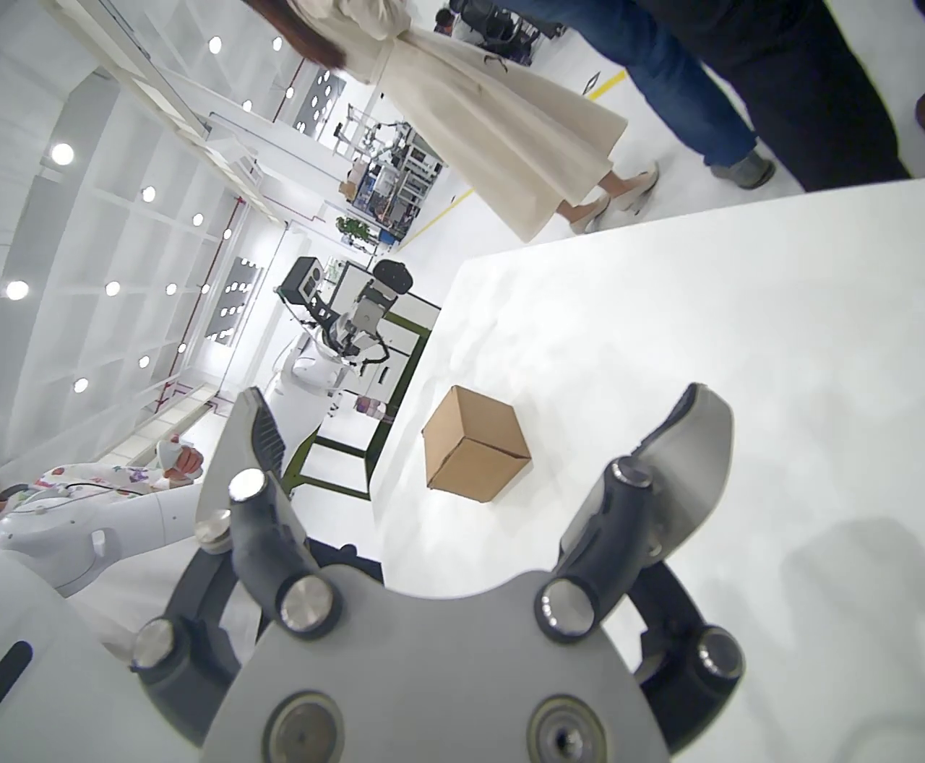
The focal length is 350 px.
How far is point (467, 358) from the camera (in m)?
0.59
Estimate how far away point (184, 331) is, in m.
6.21
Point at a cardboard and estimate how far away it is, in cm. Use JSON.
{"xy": [473, 438], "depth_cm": 34.4}
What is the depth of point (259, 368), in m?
6.23
